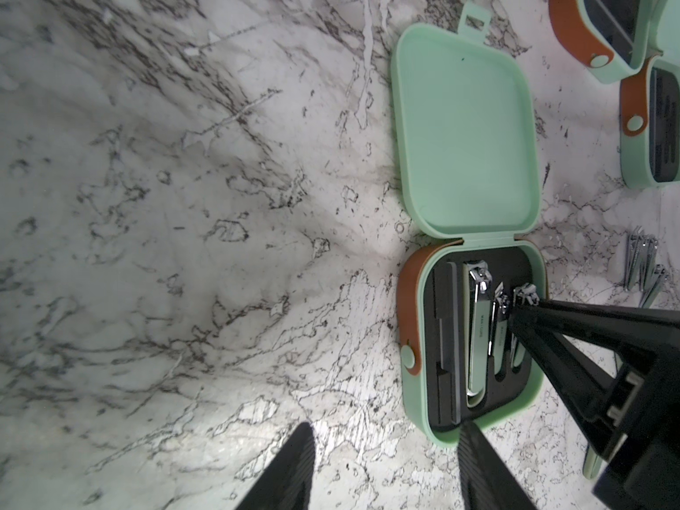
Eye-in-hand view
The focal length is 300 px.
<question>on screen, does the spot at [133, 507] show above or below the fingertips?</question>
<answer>Below</answer>
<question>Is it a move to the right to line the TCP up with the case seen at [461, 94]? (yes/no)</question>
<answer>Yes</answer>
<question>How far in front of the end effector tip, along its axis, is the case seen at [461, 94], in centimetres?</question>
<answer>13.8</answer>
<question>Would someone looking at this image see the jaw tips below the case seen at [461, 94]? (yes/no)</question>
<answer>Yes</answer>
